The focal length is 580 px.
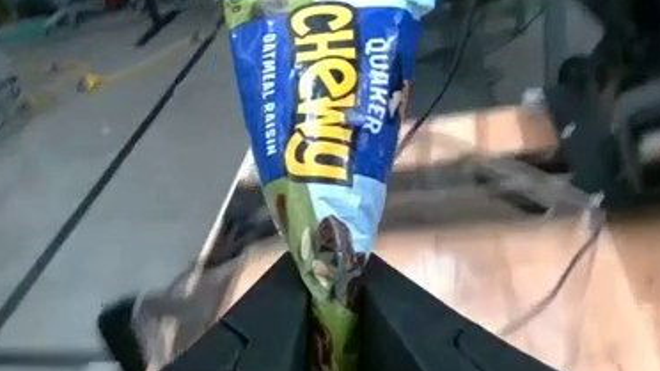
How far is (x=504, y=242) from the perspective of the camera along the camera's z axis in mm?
484

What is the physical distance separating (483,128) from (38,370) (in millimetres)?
1622

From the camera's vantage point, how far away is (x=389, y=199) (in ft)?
1.790

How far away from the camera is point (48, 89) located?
3975 mm

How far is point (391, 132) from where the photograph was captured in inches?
3.84

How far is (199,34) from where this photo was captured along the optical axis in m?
4.141

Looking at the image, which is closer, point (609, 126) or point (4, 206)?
point (609, 126)

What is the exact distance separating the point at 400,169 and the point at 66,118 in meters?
3.413

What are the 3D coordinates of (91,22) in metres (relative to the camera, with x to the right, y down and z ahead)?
(-2.234, -1.528, 5.160)

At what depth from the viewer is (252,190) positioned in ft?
1.983

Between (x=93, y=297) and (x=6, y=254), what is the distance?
66.4cm

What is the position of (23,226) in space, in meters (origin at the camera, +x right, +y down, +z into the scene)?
(-1.386, 0.185, 2.479)

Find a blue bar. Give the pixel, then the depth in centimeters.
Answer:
(330, 119), 9.6 centimeters

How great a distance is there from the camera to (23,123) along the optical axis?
3.602 meters

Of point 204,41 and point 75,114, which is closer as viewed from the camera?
point 75,114

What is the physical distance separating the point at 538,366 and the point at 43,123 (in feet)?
12.893

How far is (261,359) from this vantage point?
6.4 centimetres

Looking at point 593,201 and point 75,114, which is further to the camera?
point 75,114
